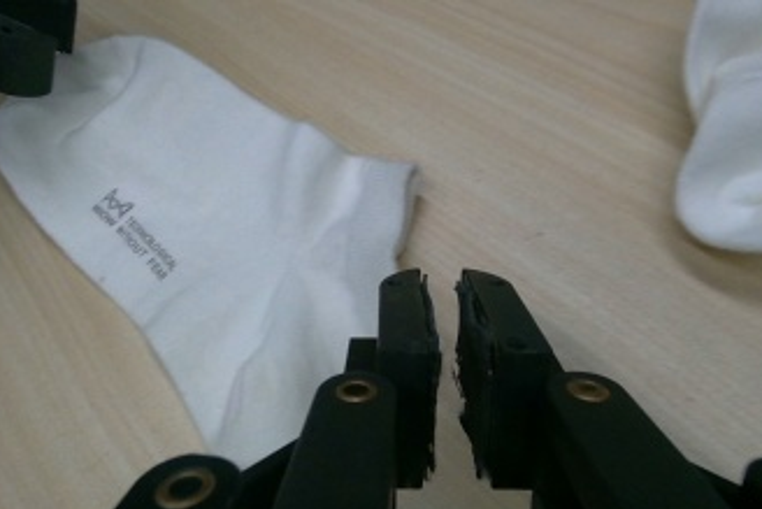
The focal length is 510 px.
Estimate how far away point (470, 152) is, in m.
0.158
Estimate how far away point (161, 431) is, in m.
0.135
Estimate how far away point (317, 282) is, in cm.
14.6
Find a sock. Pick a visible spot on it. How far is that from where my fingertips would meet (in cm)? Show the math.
Where the fingertips would meet: at (436, 308), depth ≈ 11.2 cm
Sock: at (231, 224), depth ≈ 16.1 cm
Forward = object depth - fingertip depth = 16.1 - 11.2 = 4.9 cm
Right of the fingertips ≈ -6.1 cm
Down from the fingertips ≈ -2.4 cm
Total distance = sqrt(forward^2 + right^2 + down^2) = sqrt(4.9^2 + (-6.1)^2 + (-2.4)^2) = 8.2 cm
